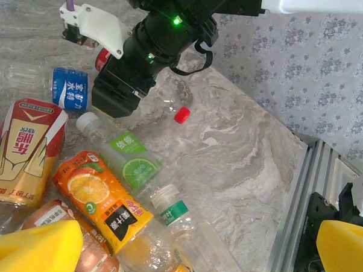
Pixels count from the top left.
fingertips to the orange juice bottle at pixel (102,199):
9 inches
